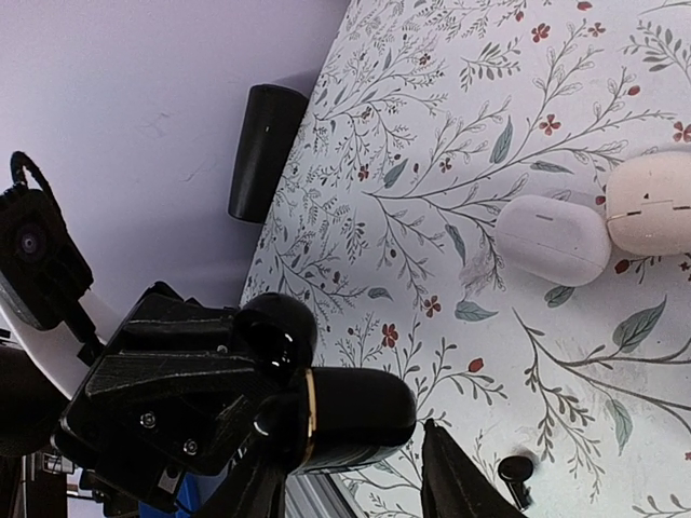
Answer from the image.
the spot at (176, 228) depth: 0.574m
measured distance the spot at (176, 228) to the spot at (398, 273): 0.444m
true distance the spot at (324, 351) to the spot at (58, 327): 0.244m
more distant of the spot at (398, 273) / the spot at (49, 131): the spot at (49, 131)
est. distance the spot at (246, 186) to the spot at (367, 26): 0.293m
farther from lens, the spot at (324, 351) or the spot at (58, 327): the spot at (324, 351)
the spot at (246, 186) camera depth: 0.540m
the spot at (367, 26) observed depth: 0.428m
